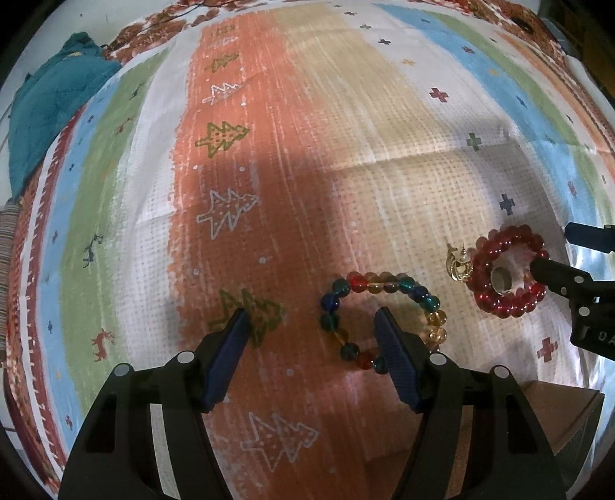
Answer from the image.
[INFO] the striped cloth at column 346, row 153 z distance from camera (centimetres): 14.5
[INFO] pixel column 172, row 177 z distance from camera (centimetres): 14.8
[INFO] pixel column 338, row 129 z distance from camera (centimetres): 15.1
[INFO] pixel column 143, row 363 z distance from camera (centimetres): 11.4
